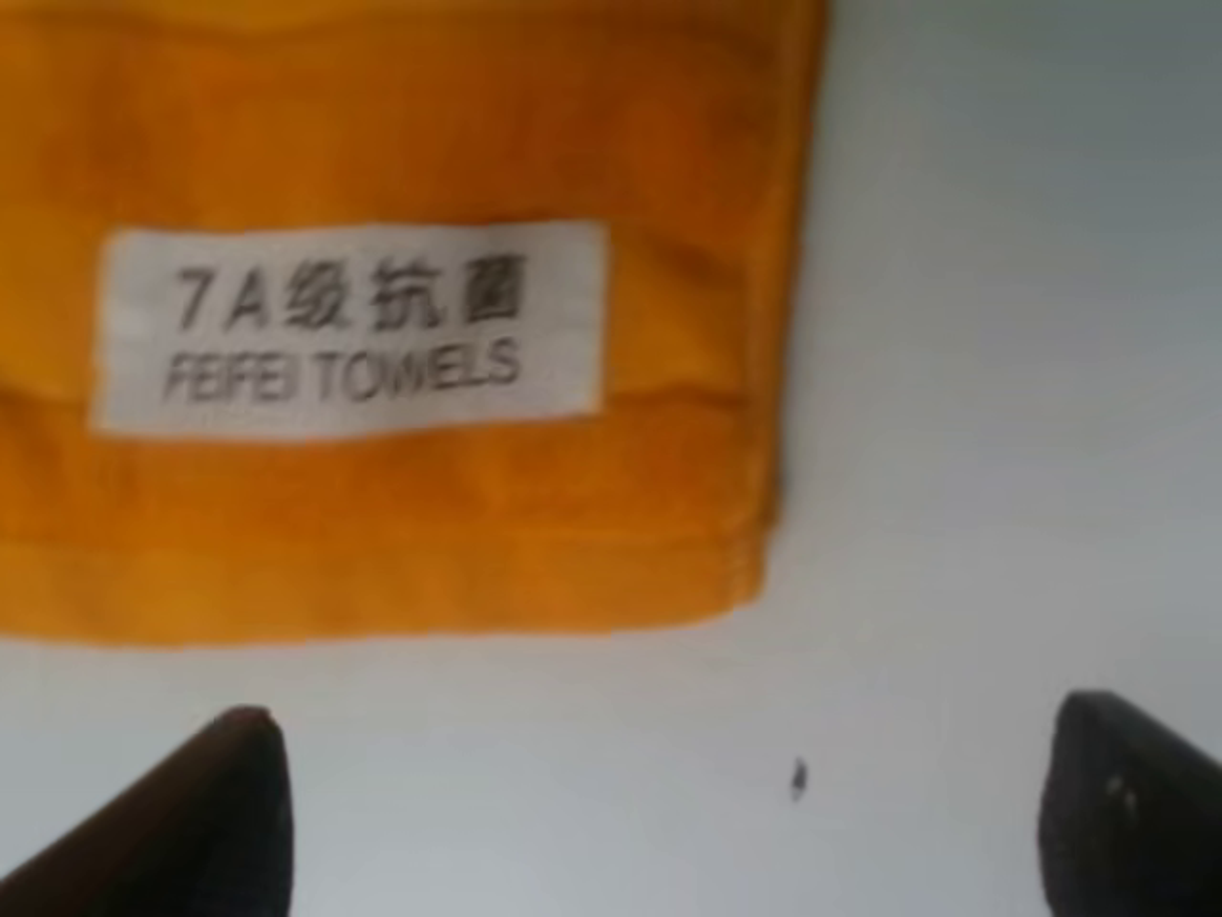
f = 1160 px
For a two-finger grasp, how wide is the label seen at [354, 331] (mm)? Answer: approx. 34 mm
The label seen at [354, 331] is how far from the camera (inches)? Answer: approx. 7.3 in
